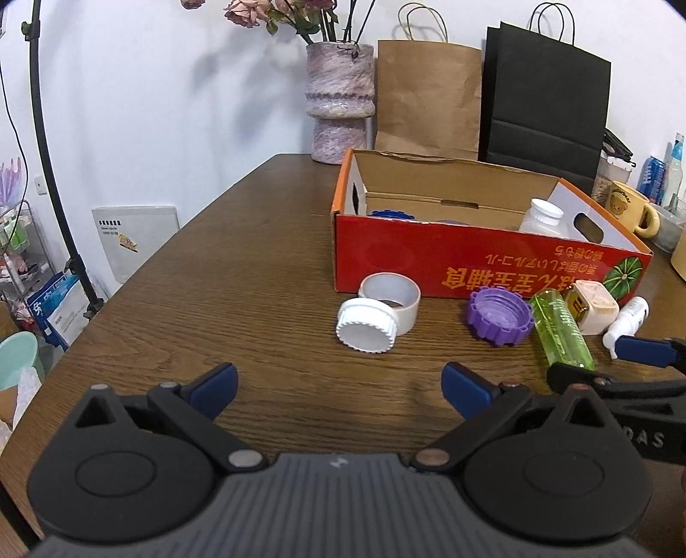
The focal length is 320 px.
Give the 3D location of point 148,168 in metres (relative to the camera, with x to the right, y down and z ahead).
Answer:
(-0.570, -0.348, 0.779)

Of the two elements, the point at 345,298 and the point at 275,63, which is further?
the point at 275,63

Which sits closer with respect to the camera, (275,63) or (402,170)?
(402,170)

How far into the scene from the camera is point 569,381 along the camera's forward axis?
0.449 ft

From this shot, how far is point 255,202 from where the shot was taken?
1.435 feet

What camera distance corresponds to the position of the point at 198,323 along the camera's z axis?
0.24 m

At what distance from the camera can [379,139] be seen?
1.984ft

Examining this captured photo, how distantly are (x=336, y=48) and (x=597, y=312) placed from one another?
54.4cm

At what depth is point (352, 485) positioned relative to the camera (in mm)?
51

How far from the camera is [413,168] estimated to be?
42.0 cm

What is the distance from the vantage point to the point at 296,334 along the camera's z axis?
0.23 metres

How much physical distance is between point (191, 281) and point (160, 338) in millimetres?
76

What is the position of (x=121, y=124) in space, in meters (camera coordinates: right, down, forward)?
(-0.653, -0.482, 0.700)

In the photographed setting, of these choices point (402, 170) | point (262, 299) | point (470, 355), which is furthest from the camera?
point (402, 170)

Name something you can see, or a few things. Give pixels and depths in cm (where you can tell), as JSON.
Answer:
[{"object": "brown paper bag", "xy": [428, 90], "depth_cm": 51.8}, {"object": "purple lid", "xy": [501, 316], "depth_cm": 22.1}, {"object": "blue lid", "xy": [388, 215]}, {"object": "cream cube bottle", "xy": [594, 306], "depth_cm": 20.9}, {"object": "white cap", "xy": [366, 326], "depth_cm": 19.4}, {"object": "green bottle", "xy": [561, 329], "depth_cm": 19.4}]

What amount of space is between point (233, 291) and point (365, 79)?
466 mm

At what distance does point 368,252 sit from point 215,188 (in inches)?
27.53

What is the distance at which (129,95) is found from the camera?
0.64 metres
